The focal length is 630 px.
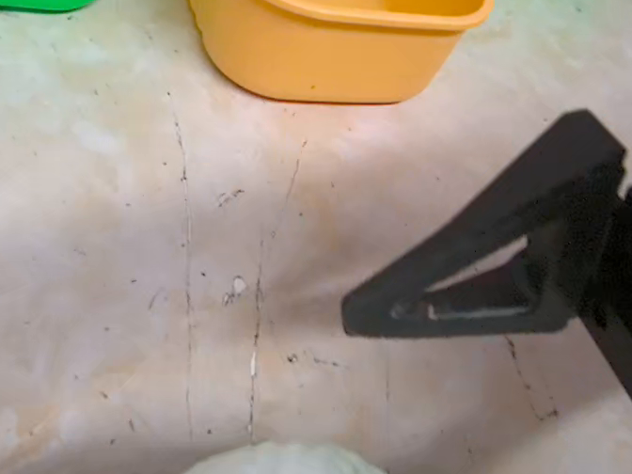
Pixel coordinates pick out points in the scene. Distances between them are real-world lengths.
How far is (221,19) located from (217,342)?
152 millimetres

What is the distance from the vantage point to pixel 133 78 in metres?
0.308

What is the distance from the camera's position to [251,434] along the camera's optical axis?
227mm

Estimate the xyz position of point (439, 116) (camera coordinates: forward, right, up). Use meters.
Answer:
(0.382, 0.072, 0.069)

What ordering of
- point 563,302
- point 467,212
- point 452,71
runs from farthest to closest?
1. point 452,71
2. point 563,302
3. point 467,212

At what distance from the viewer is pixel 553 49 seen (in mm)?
485

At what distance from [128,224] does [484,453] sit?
0.534 feet

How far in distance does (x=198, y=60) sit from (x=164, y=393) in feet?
0.595

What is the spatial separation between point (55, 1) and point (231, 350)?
192mm

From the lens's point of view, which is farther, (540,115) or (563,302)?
(540,115)

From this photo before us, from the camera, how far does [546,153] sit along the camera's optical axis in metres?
0.168

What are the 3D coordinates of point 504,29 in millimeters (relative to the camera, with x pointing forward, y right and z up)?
(479, 138, 146)

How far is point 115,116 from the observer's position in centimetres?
29.0

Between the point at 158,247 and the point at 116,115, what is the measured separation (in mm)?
74

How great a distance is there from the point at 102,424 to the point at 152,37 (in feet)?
0.669

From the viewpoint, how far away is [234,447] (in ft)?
0.729

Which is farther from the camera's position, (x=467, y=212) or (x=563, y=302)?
(x=563, y=302)

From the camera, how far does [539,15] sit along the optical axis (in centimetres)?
51.2

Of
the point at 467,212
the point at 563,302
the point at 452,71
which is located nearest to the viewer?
the point at 467,212

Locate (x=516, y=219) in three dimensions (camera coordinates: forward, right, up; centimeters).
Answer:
(16.5, 4.9, 0.5)

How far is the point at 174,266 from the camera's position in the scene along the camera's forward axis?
254mm

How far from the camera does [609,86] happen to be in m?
0.481

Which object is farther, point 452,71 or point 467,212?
point 452,71
